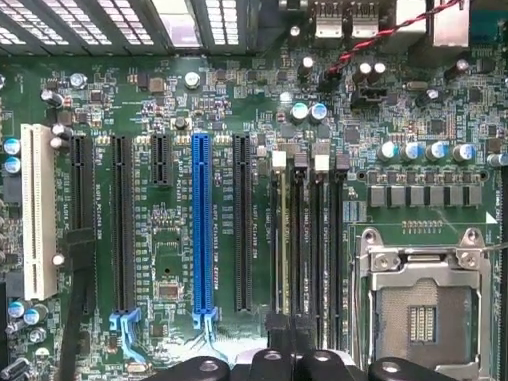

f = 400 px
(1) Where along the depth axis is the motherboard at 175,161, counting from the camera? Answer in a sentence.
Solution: The distance between the camera and the motherboard at 175,161 comes out to 208 mm.
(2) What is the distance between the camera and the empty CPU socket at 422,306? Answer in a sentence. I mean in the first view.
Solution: The distance from the camera to the empty CPU socket at 422,306 is 206 mm.
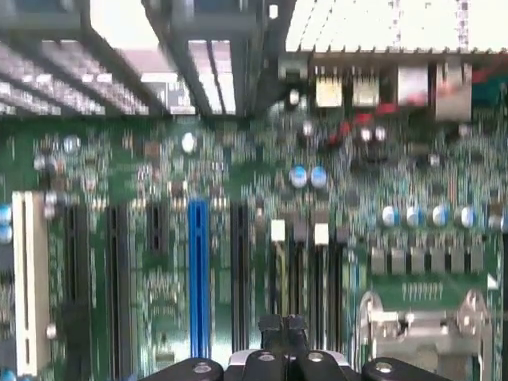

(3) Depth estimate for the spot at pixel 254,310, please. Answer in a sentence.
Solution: Looking through the camera, the spot at pixel 254,310 is about 201 mm away.
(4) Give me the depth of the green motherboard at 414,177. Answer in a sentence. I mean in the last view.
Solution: By my estimate, the green motherboard at 414,177 is 205 mm from the camera.
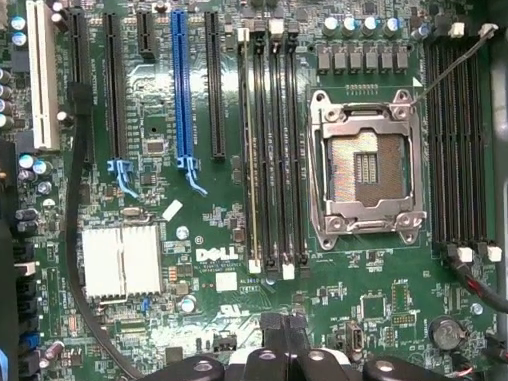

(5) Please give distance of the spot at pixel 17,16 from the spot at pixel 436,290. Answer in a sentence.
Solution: Between the spot at pixel 17,16 and the spot at pixel 436,290, the distance is 322 mm.
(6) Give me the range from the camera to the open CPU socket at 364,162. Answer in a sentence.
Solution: Along the camera's viewing axis, the open CPU socket at 364,162 is 259 mm out.
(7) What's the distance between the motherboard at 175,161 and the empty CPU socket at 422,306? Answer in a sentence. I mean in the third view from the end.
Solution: The distance separating the motherboard at 175,161 and the empty CPU socket at 422,306 is roughly 153 mm.
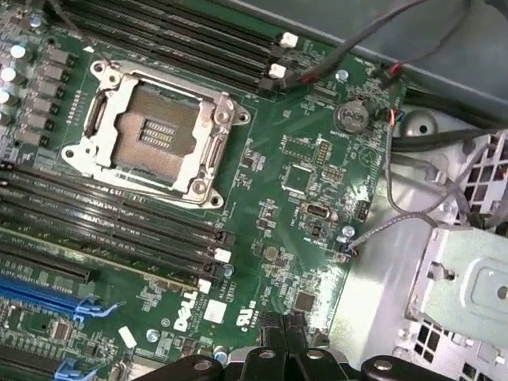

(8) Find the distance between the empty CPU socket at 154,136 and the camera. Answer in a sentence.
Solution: The empty CPU socket at 154,136 is at a depth of 250 mm.
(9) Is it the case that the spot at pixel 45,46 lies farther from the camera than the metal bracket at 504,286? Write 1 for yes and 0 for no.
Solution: 1
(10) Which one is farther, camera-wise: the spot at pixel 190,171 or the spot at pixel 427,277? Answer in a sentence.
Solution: Between the spot at pixel 190,171 and the spot at pixel 427,277, the more distant from the lens is the spot at pixel 190,171.
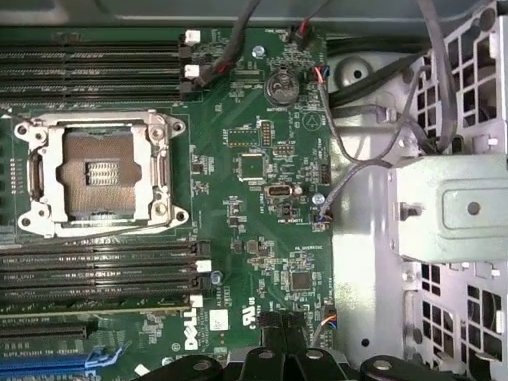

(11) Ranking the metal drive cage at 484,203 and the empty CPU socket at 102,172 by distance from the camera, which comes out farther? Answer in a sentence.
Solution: Of the pair the metal drive cage at 484,203 and the empty CPU socket at 102,172, the one farther out is the empty CPU socket.
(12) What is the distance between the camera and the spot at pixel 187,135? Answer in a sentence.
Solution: The distance between the lens and the spot at pixel 187,135 is 252 mm.
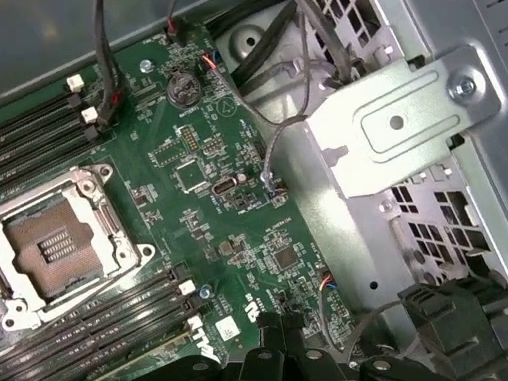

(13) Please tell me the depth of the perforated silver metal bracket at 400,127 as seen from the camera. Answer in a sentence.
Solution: The perforated silver metal bracket at 400,127 sits 176 mm from the camera.
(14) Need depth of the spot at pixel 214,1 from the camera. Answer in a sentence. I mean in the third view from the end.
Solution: By my estimate, the spot at pixel 214,1 is 256 mm from the camera.
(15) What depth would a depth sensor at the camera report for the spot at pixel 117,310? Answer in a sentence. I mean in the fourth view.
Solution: The spot at pixel 117,310 has a depth from the camera of 246 mm.
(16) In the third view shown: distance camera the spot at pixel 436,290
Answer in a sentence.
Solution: The spot at pixel 436,290 appears at a camera distance of 263 mm.
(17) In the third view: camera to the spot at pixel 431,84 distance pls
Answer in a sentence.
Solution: The spot at pixel 431,84 lies at roughly 258 mm from the camera.
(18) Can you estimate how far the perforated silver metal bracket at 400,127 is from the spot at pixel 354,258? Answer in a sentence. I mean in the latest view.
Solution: The spot at pixel 354,258 and the perforated silver metal bracket at 400,127 are 120 mm apart.
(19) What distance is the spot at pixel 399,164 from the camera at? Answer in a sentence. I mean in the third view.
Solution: The image puts the spot at pixel 399,164 at a depth of 259 mm.
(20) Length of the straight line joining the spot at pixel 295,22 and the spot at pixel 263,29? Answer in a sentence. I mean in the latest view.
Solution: The straight-line distance between the spot at pixel 295,22 and the spot at pixel 263,29 is 23 mm.
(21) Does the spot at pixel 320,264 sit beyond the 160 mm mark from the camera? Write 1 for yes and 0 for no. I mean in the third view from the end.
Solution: 1
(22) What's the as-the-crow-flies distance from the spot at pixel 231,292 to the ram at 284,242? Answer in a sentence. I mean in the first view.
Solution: The spot at pixel 231,292 and the ram at 284,242 sit about 39 mm from each other.
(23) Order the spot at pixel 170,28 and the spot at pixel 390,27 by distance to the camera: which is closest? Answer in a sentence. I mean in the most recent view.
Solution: Comparing the spot at pixel 170,28 and the spot at pixel 390,27, the smaller distance from the camera belongs to the spot at pixel 390,27.
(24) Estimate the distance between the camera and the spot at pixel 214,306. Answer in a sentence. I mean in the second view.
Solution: The camera sees the spot at pixel 214,306 at a depth of 201 mm.
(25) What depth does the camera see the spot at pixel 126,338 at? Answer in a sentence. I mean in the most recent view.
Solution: From the lens, the spot at pixel 126,338 is about 242 mm away.
